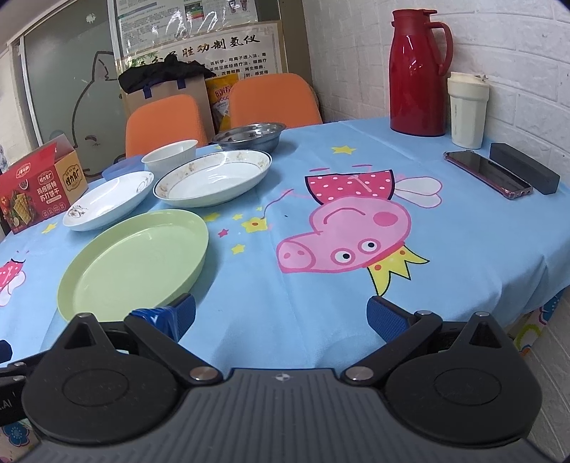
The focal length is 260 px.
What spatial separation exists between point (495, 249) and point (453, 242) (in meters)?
0.048

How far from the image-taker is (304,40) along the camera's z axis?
1242mm

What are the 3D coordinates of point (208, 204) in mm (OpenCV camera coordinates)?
(-92, -34, 316)

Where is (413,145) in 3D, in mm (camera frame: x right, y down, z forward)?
(253, -169, 455)

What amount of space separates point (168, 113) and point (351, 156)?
0.839 m

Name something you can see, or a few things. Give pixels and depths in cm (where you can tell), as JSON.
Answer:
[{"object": "red thermos", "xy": [415, 71], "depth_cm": 43.9}, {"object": "dark case", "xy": [524, 171]}, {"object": "cream tumbler", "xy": [467, 110], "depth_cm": 37.9}, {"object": "green plate", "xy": [133, 258], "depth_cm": 26.3}, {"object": "phone", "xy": [486, 173], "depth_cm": 31.2}]

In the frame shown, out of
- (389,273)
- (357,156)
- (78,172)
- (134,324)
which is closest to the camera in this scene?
(134,324)

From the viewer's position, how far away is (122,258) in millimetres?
267

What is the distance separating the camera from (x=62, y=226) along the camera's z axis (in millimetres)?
380

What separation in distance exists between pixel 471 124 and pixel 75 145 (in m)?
1.992

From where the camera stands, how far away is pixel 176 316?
0.108m

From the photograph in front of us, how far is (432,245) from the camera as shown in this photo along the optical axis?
22.1 centimetres

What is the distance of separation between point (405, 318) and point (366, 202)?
224mm

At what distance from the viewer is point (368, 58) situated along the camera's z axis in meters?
0.758

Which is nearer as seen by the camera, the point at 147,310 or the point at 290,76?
the point at 147,310

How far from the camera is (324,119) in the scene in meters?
1.380

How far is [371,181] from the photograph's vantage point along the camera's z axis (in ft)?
1.124

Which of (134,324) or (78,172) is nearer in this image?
(134,324)
